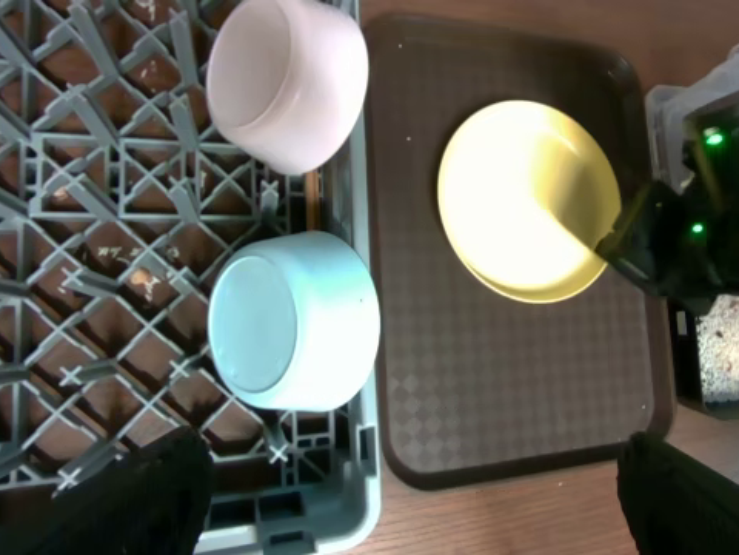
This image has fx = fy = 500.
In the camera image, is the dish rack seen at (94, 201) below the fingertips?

no

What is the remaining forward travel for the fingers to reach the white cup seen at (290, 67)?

244 millimetres

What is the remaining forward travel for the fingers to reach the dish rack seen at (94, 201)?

224 millimetres

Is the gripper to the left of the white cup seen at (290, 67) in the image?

no

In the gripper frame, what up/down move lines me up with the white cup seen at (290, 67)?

55 millimetres up

